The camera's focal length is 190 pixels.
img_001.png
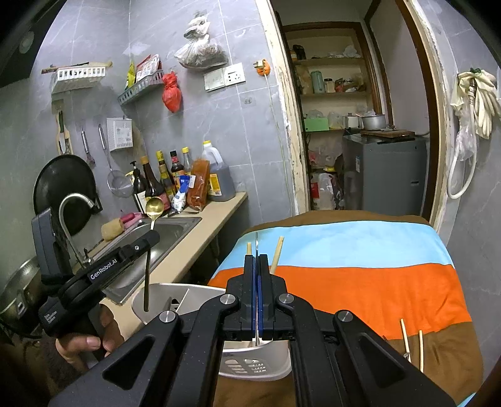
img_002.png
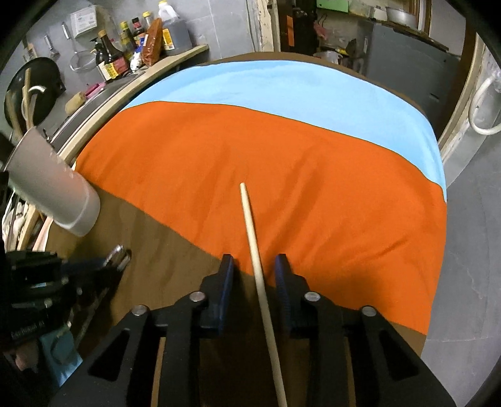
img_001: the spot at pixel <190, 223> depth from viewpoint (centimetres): 65.2
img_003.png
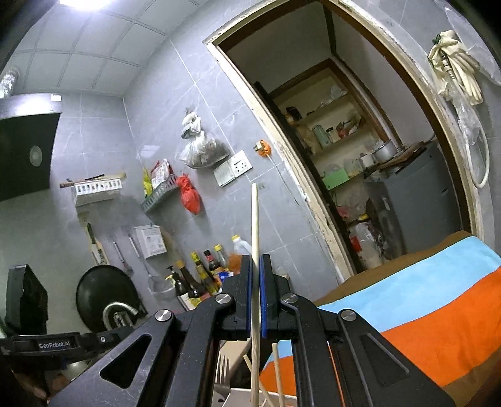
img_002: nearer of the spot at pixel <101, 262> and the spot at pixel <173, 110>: spot at pixel <101, 262>
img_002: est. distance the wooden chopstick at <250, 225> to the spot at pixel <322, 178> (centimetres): 6.9
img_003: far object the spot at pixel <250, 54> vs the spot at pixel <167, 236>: spot at pixel <250, 54>
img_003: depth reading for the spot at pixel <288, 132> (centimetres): 147.7
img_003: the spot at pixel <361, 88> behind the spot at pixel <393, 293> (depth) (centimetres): 106.9
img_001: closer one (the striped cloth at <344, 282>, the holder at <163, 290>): holder
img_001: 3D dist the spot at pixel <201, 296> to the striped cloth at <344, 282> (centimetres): 24.4
